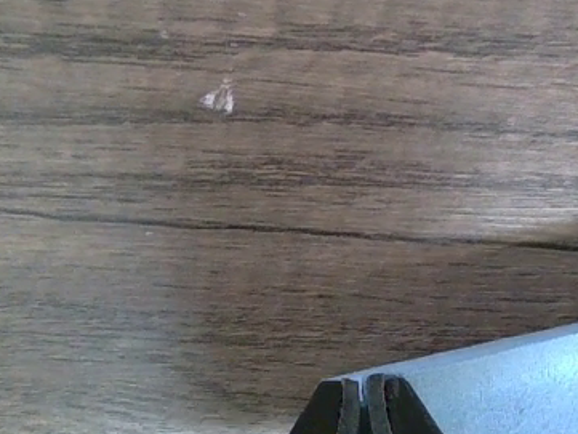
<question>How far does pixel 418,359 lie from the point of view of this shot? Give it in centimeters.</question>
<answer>I'd say 11.3cm.</answer>
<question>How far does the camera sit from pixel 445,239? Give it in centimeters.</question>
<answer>10.9cm, roughly.</answer>
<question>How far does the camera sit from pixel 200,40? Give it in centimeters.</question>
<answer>I'd say 10.4cm.</answer>
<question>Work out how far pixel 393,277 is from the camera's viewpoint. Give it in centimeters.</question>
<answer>The camera is 11.1cm from pixel 393,277.</answer>
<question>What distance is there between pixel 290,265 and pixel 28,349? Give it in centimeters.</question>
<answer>Around 4.9cm, point to point.</answer>
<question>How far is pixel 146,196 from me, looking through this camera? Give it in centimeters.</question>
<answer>The camera is 11.0cm from pixel 146,196.</answer>
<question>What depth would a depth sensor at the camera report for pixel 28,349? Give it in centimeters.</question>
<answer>It's 11.7cm away.</answer>
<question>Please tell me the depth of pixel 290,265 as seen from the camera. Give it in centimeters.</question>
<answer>Around 11.1cm.</answer>
